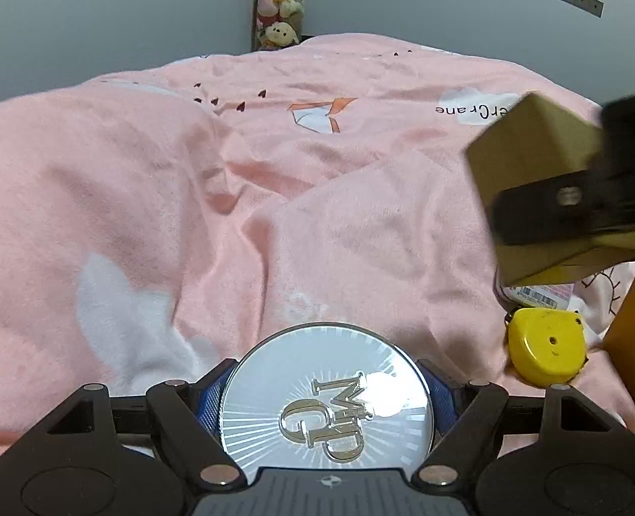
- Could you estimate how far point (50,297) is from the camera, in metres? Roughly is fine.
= 0.09
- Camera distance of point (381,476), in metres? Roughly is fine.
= 0.06
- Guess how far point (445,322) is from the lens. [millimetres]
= 204
